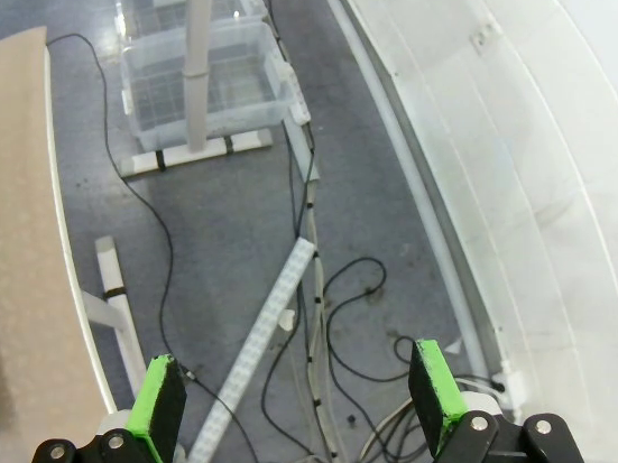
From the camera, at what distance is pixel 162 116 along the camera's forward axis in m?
1.258

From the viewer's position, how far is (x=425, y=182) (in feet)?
4.597

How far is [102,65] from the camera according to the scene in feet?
4.292

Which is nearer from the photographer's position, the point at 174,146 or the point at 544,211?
the point at 544,211

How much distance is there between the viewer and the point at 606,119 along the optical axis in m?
0.707

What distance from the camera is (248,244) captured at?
4.064 feet

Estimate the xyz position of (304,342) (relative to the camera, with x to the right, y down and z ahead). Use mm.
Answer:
(-14, 331, 1190)

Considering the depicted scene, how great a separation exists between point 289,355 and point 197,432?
1.172 feet

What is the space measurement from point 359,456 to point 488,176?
0.939 meters

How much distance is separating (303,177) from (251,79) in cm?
43.3

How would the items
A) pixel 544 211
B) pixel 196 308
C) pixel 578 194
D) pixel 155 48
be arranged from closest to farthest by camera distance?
1. pixel 578 194
2. pixel 544 211
3. pixel 196 308
4. pixel 155 48

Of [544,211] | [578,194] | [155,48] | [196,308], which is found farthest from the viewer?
[155,48]

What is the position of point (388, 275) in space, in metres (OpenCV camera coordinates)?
(0.259, 0.141, 1.308)

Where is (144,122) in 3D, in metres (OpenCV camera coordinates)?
(-0.537, -0.360, 1.233)

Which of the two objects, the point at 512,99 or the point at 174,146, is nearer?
the point at 512,99

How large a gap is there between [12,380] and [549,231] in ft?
3.709

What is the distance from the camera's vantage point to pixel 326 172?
4.489ft

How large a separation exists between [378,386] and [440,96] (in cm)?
94.9

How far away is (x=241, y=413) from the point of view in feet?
3.575

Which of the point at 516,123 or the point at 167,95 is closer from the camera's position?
the point at 516,123

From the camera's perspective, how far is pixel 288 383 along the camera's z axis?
3.750 ft

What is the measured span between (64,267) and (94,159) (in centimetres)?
107.3

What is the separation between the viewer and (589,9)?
0.646 m
